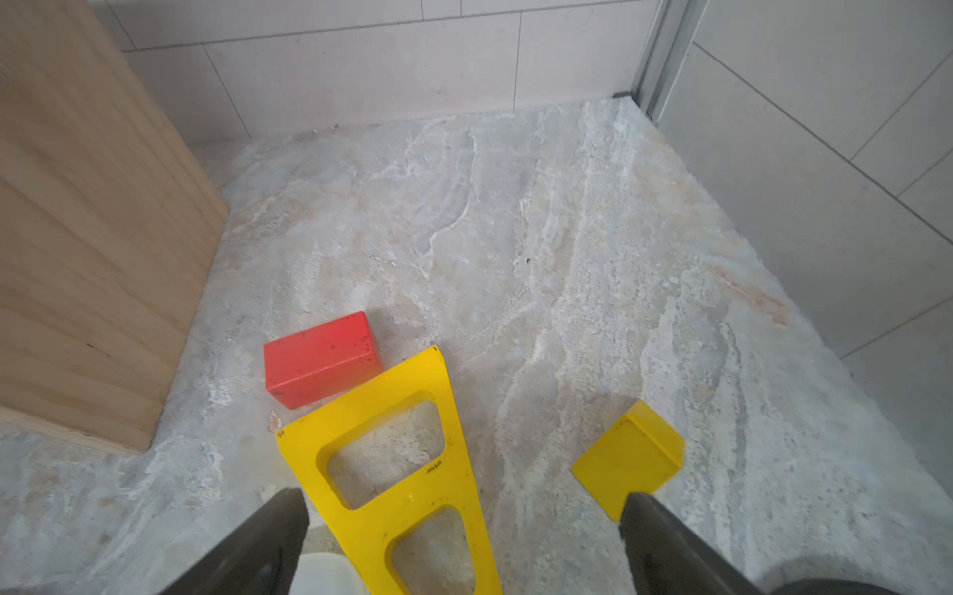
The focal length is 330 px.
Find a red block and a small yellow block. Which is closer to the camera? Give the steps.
Red block: pixel (319, 358), depth ~ 18.2 cm
Small yellow block: pixel (630, 458), depth ~ 15.8 cm
Compare the depths: 15.8 < 18.2
Answer: small yellow block
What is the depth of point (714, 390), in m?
0.195
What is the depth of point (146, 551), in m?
0.165
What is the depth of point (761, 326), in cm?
21.6
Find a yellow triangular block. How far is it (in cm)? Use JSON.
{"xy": [392, 453], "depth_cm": 18.4}
